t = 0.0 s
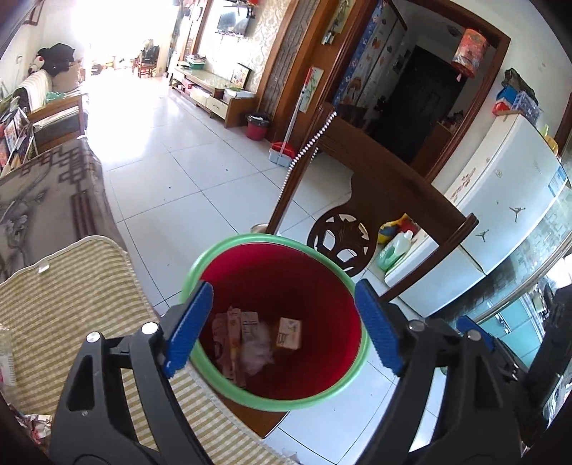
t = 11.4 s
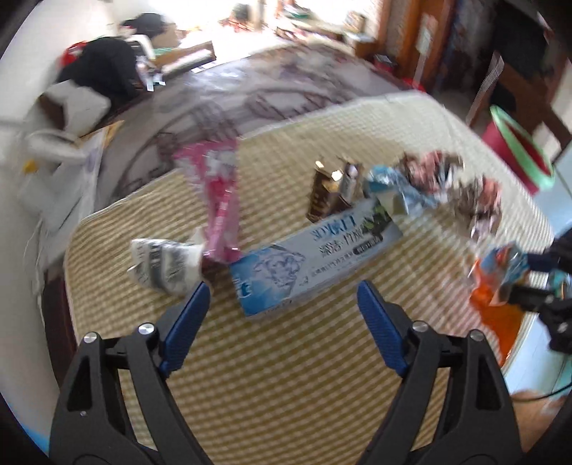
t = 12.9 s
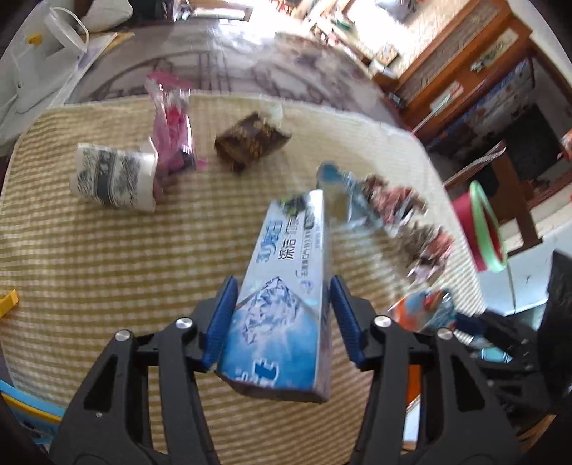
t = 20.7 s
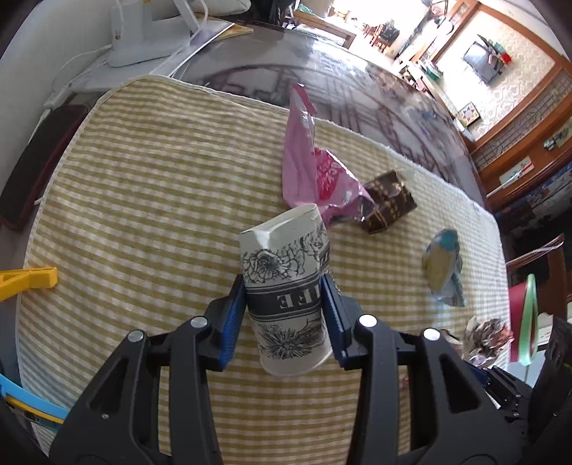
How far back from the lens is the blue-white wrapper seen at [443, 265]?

6.9 inches

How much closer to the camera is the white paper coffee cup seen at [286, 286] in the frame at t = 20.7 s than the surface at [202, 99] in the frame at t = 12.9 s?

5.3 inches

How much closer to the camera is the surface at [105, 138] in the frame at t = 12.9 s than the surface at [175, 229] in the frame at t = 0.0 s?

40.0 inches

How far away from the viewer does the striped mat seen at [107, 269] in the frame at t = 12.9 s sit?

5.2 inches

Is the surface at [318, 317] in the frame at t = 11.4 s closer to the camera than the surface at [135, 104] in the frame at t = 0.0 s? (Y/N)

Y

